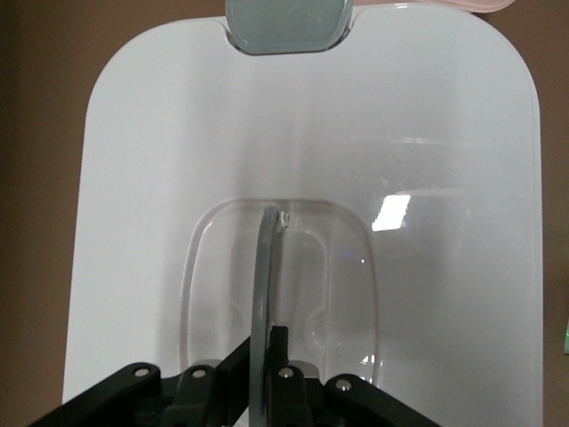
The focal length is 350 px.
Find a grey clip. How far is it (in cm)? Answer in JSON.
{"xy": [284, 21], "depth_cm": 18.7}
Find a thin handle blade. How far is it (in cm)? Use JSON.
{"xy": [265, 294], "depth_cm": 13.6}
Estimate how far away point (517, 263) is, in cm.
16.3
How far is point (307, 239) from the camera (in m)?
0.189
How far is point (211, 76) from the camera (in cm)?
19.9
